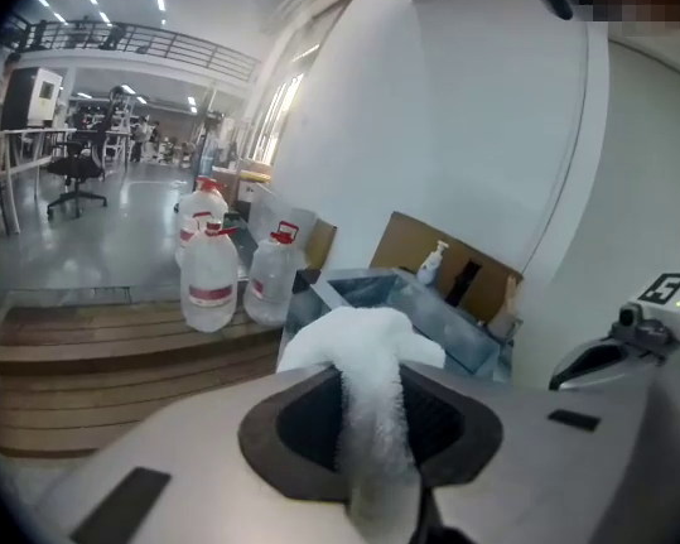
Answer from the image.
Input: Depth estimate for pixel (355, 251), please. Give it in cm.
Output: That's 106.8 centimeters.
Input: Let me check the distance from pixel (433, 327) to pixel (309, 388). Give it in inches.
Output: Somewhere around 24.3 inches.
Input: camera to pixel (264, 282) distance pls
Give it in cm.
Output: Roughly 96.6 centimeters from the viewpoint.
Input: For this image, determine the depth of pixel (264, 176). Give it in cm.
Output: The camera is 200.8 centimeters from pixel (264, 176).
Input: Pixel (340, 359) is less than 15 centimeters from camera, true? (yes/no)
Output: Yes
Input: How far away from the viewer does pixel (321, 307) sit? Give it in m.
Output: 0.390 meters from the camera.
